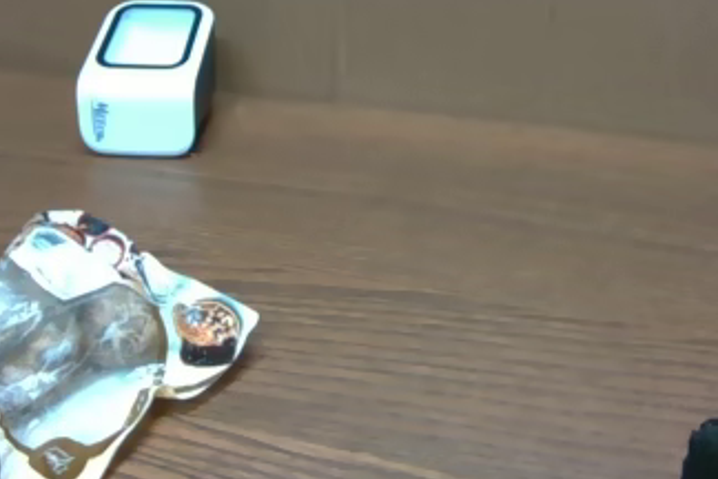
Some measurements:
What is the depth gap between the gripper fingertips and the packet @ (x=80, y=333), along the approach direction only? Roughly 19.4cm.
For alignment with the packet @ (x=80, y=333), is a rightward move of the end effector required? no
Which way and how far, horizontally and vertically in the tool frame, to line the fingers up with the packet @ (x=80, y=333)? Left: 12.0cm, down: 12.3cm.
